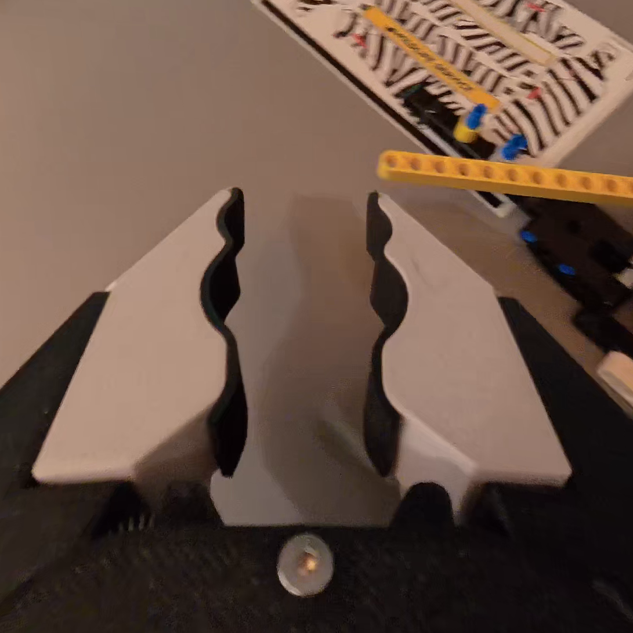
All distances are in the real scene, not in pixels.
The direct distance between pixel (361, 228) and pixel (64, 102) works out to 13.5cm.
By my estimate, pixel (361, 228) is 17.3cm from the camera.
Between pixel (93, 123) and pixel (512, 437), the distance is 18.9cm.
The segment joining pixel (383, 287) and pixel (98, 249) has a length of 11.5cm.
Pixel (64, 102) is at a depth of 18.3cm.
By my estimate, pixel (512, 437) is 7.1cm from the camera.
